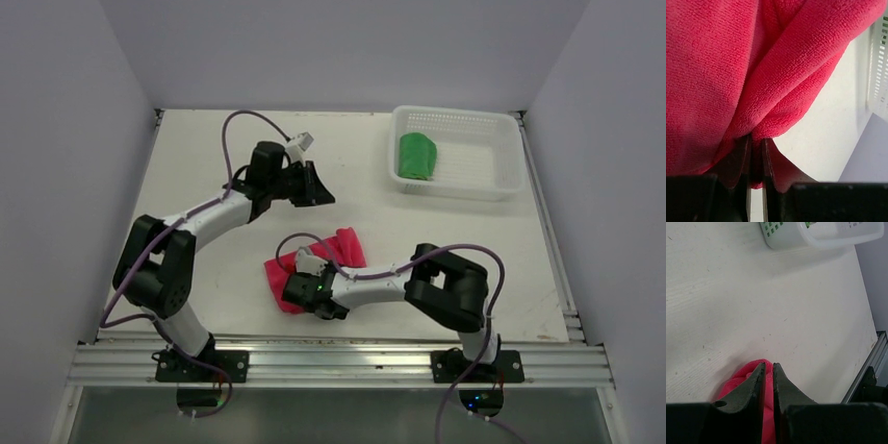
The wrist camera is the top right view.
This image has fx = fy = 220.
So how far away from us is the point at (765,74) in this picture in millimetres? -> 123 mm, roughly.
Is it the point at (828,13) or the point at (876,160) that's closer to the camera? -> The point at (828,13) is closer to the camera.
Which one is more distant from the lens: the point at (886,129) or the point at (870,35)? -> The point at (886,129) is more distant.
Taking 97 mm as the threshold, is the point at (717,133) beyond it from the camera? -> yes
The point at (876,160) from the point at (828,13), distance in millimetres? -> Roughly 592 mm.
